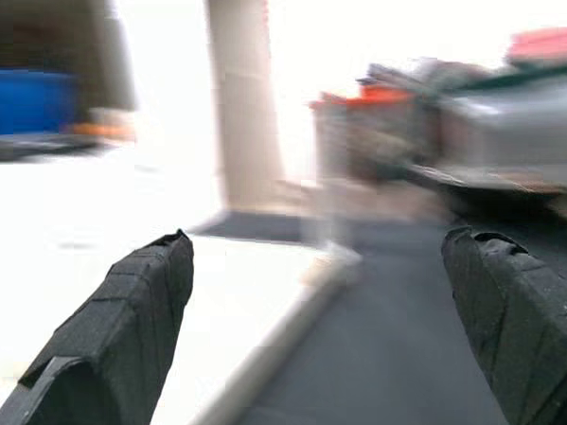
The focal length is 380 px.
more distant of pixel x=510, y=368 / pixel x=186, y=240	Pixel x=186, y=240.
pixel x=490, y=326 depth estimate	8.2 cm.
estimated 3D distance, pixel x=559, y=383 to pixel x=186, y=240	8.3 cm.
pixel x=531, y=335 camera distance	6.9 cm.
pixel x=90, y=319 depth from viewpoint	6.5 cm.
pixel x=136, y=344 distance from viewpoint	7.0 cm.
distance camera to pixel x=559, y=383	6.2 cm.
